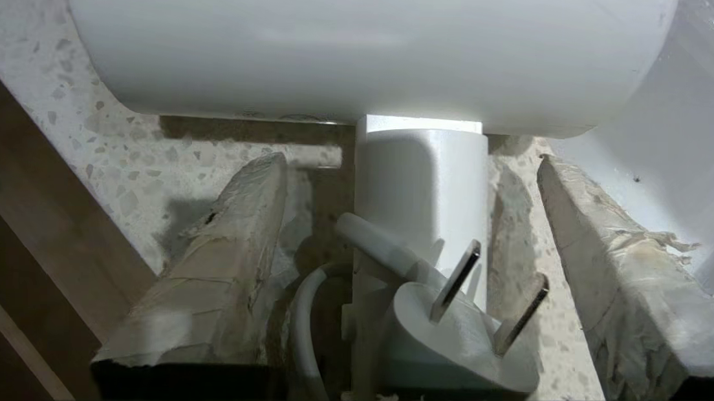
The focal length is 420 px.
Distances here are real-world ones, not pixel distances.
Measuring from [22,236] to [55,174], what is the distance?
0.097 meters

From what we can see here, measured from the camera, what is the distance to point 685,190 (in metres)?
0.277

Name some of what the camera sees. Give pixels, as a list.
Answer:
- hair dryer (365,36)

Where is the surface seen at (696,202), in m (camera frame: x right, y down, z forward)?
(0.237, 0.001, 0.275)

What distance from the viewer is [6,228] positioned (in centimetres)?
62.0

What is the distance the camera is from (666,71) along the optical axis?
293mm

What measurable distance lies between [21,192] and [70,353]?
240mm

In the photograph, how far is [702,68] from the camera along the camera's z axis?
296 millimetres

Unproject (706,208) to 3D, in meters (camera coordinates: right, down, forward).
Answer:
(0.244, 0.006, 0.274)

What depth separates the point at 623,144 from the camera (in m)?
0.275

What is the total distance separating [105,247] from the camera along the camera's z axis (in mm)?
627

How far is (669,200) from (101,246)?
2.258ft

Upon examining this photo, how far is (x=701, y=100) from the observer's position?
0.293 meters

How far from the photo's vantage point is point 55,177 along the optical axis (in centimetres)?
62.9
